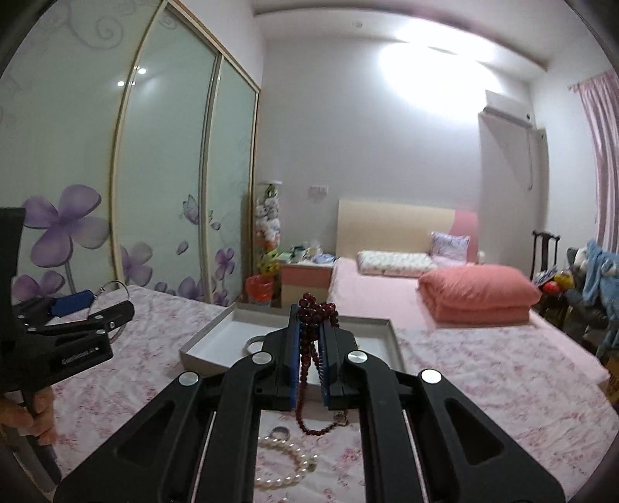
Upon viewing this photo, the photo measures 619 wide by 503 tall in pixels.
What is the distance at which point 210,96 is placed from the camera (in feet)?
4.499

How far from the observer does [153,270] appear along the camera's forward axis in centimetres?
112.2

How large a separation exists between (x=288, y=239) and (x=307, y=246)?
0.211 m

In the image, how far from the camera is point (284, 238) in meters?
2.384

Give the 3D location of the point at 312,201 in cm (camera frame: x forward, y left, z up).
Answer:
(228.4, -2.7, 48.3)

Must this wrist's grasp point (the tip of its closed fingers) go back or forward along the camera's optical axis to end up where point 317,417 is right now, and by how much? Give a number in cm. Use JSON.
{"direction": "forward", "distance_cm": 10.7}

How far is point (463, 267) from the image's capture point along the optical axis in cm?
122.2

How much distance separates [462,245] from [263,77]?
2.748m

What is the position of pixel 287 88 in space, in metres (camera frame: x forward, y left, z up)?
(2.120, 0.231, 1.742)

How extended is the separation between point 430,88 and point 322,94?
47.06 inches

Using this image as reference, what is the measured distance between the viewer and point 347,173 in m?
2.187

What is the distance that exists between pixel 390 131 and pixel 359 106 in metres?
0.398

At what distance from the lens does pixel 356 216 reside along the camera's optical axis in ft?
7.153

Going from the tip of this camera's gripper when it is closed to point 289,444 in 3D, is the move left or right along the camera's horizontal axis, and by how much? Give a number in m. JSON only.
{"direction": "left", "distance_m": 0.022}

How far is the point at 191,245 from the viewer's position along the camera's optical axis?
1.479 m

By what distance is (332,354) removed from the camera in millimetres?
86

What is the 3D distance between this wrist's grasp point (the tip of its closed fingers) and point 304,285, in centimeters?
195.0

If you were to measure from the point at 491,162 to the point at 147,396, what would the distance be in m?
2.979

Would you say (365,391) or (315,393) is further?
(315,393)

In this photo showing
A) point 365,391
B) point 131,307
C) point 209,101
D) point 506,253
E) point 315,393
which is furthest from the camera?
point 506,253

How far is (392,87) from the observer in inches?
76.61

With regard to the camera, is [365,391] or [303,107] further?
[303,107]

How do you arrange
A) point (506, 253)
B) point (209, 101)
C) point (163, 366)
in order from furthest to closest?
point (506, 253) → point (209, 101) → point (163, 366)

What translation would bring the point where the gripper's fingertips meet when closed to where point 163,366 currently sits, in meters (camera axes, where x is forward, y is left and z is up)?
(0.161, 0.228, -0.143)

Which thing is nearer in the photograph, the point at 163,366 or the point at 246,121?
the point at 163,366

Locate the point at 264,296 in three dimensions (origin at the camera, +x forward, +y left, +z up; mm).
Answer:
(2050, 390, -400)

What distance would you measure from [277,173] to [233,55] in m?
1.274
